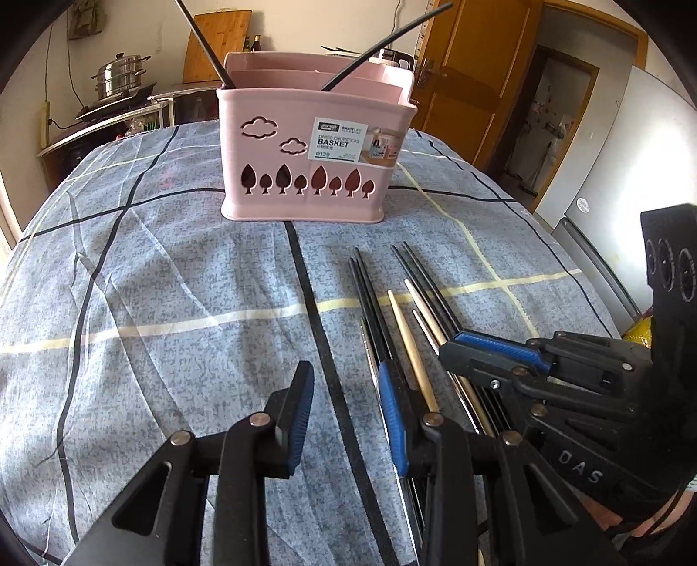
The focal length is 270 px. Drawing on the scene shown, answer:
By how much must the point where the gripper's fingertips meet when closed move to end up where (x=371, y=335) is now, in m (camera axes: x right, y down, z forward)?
(0.016, -0.014, 0.023)

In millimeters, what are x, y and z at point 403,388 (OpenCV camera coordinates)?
(22, 33, 95)

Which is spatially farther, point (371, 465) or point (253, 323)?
point (253, 323)

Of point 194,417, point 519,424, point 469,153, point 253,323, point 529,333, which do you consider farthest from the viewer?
point 469,153

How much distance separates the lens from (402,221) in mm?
237

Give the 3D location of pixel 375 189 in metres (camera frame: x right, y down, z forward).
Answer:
(0.026, -0.092, 0.210)

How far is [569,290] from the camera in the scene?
0.772 feet

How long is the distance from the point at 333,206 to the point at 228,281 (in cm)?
11.0

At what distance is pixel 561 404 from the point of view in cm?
7.5

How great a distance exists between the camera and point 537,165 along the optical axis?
272.1cm

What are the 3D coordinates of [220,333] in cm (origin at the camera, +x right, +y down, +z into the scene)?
(-6.8, 1.9, 13.5)

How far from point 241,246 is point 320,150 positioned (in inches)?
3.54

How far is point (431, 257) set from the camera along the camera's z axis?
21.4 centimetres

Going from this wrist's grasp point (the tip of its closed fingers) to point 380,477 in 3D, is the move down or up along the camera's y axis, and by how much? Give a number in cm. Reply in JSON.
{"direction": "down", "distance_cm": 4.9}

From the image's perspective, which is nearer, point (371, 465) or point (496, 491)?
point (496, 491)

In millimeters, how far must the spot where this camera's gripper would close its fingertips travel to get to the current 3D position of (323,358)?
15

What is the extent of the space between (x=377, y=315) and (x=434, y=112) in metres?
1.516

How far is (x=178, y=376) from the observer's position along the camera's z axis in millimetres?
114

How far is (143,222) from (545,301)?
0.383m

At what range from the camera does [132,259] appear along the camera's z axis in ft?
0.496

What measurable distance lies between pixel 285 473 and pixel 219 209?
214mm

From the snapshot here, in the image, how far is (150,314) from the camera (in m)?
0.131

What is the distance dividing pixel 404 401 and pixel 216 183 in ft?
0.840

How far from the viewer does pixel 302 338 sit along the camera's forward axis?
0.477 ft

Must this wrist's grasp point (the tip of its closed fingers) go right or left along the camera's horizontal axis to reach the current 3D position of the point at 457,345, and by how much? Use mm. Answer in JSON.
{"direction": "right", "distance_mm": 59}

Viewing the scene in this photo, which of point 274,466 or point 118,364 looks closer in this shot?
point 274,466

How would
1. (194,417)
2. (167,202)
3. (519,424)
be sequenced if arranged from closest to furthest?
(519,424), (194,417), (167,202)
